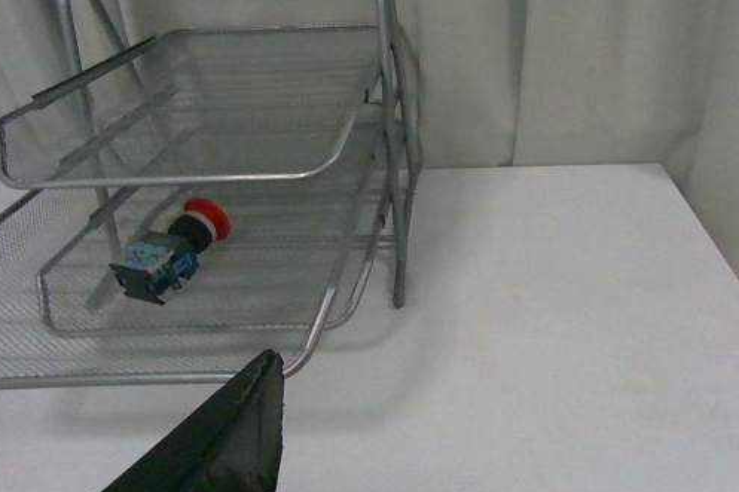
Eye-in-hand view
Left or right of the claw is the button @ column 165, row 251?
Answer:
left
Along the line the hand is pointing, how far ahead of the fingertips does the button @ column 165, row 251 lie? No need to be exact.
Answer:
~0.27 m
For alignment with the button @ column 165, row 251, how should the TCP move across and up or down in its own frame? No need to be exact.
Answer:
0.21 m to the left and 0.16 m down
